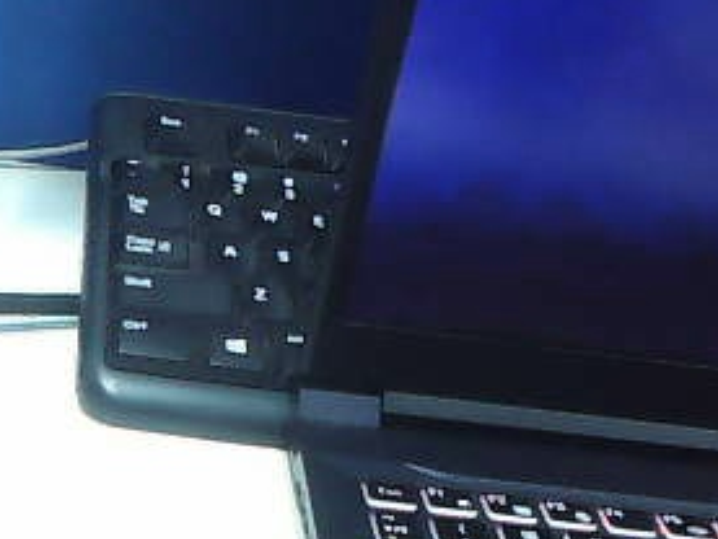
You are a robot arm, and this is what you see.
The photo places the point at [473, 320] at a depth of 343mm.
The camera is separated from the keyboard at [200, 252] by 391mm.
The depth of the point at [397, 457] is 337mm.
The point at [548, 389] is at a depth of 355mm.
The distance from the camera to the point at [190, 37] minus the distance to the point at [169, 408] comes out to 194mm.
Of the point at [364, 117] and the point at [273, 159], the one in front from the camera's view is the point at [364, 117].
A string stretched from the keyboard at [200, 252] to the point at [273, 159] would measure 60mm.
